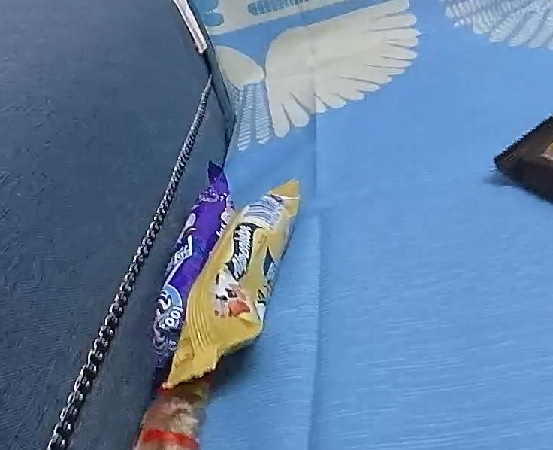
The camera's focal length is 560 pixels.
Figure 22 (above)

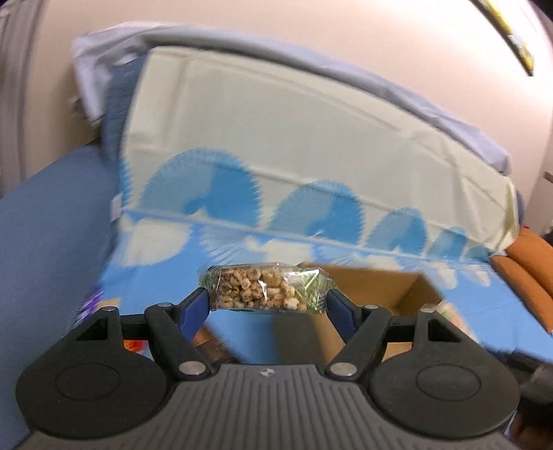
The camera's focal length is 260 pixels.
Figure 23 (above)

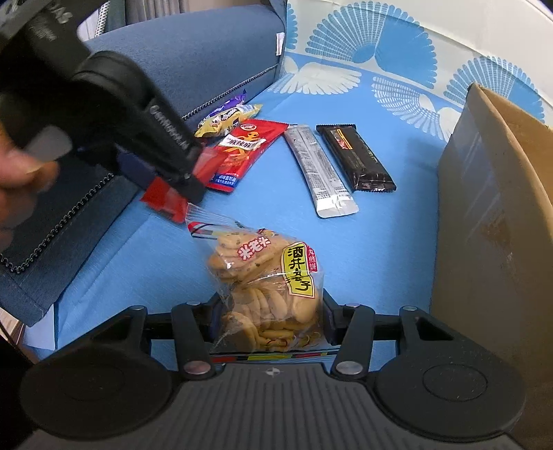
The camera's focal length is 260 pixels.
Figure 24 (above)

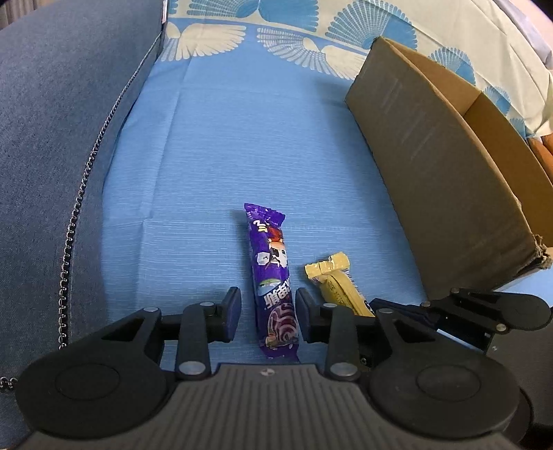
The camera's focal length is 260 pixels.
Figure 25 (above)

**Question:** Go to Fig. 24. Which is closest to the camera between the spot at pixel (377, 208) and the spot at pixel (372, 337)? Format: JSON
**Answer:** {"answer": "spot at pixel (372, 337)"}

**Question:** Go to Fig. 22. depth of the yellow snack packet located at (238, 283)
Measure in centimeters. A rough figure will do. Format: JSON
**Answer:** {"answer_cm": 20}

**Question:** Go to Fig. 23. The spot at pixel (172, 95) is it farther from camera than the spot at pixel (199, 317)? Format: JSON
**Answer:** {"answer": true}

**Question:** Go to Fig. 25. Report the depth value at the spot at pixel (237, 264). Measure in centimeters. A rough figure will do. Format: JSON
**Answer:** {"answer_cm": 20}

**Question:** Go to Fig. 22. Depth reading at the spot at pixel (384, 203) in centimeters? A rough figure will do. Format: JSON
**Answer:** {"answer_cm": 26}

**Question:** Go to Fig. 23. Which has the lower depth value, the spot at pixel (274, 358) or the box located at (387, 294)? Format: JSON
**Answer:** {"answer": "spot at pixel (274, 358)"}

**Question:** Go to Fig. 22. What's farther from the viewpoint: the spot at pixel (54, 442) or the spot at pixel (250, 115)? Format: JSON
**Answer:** {"answer": "spot at pixel (250, 115)"}

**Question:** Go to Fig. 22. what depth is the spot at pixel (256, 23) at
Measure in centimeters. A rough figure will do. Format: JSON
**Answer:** {"answer_cm": 45}

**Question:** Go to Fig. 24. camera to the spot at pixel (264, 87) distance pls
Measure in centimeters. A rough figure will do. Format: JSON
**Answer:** {"answer_cm": 44}

